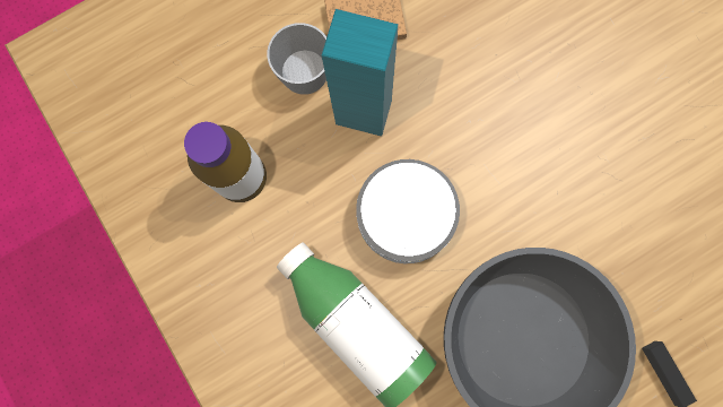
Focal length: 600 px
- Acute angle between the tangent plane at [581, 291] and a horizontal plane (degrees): 69
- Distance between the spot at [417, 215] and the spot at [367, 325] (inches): 4
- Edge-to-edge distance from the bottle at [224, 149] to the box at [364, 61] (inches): 3
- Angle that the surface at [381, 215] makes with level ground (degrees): 0
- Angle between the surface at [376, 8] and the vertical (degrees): 90
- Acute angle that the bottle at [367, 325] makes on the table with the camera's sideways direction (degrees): 46
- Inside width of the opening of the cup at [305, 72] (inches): 2
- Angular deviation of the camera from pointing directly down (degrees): 10
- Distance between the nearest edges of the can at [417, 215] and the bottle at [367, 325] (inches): 1
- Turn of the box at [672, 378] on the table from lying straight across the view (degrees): 63
